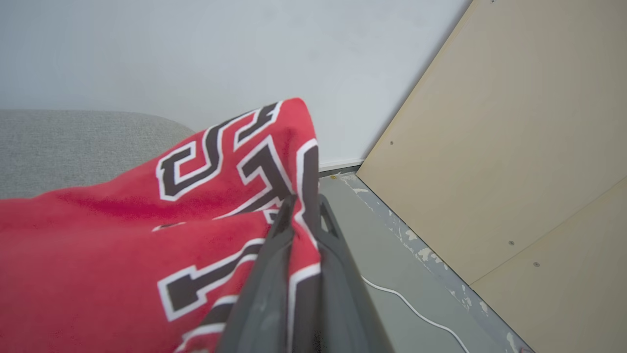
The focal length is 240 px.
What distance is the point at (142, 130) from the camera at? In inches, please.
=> 10.0 in
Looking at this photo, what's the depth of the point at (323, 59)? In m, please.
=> 0.493 m
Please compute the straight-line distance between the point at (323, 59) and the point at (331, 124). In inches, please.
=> 7.3 in
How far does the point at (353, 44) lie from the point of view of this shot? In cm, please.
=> 50.8 cm
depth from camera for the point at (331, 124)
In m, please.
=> 0.651 m
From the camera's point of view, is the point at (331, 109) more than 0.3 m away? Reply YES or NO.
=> YES
